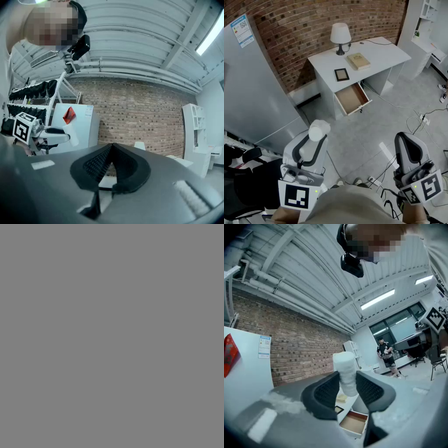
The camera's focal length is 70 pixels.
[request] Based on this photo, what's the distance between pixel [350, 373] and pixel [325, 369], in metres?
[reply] About 1.38 m
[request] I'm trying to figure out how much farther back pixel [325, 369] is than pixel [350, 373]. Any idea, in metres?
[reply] About 1.20 m
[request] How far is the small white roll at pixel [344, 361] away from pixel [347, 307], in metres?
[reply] About 2.25 m
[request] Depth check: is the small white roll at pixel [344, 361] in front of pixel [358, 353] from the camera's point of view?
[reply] Yes
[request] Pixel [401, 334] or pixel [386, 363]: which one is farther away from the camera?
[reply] Pixel [401, 334]
